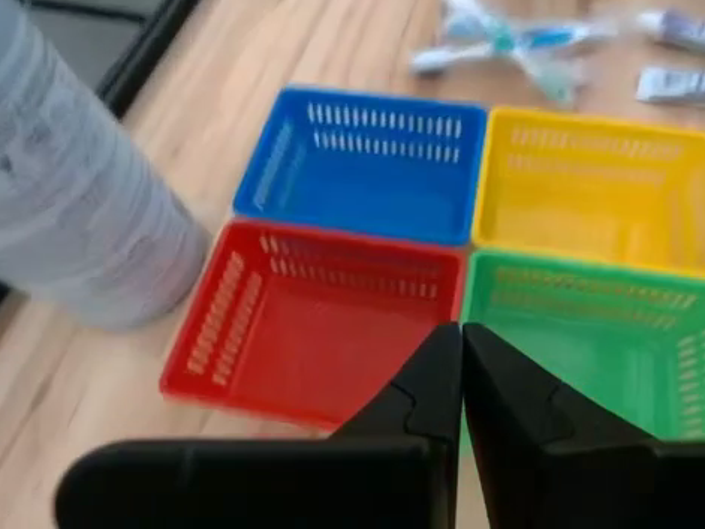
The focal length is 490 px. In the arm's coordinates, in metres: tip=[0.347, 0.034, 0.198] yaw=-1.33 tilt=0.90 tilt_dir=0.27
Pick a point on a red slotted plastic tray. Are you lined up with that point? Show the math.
Red slotted plastic tray: at (319, 303)
Going straight down, the gripper lands at: (450, 478)
Gap right in the image ≈ -0.084 m
Gap up in the image ≈ 0.110 m
Image right, in the arm's axes = (cos(yaw), sin(yaw)) = (cos(-1.33), sin(-1.33)) = (0.238, -0.971)
Image up, in the arm's axes = (-sin(yaw), cos(yaw)) = (0.971, 0.238)
Move = gap right · image right + gap up · image up = -0.084 · (0.238, -0.971) + 0.110 · (0.971, 0.238) = (0.087, 0.108) m
Goal = tip + move = (0.347, 0.034) + (0.087, 0.108) = (0.434, 0.142) m
Distance to move = √(0.087² + 0.108²) = 0.139 m
Lined up (within 0.02 m)? 0.139 ≥ 0.02, so no
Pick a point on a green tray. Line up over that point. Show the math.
Green tray: at (632, 333)
Going straight down, the gripper lands at: (450, 478)
Gap right in the image ≈ 0.121 m
Gap up in the image ≈ 0.086 m
Image right, in the arm's axes = (cos(yaw), sin(yaw)) = (cos(-1.33), sin(-1.33)) = (0.238, -0.971)
Image up, in the arm's axes = (-sin(yaw), cos(yaw)) = (0.971, 0.238)
Move = gap right · image right + gap up · image up = 0.121 · (0.238, -0.971) + 0.086 · (0.971, 0.238) = (0.112, -0.097) m
Goal = tip + move = (0.347, 0.034) + (0.112, -0.097) = (0.459, -0.063) m
Distance to move = √(0.112² + (-0.097)²) = 0.148 m
Lined up before the move (within 0.02 m)? 0.148 ≥ 0.02, so no
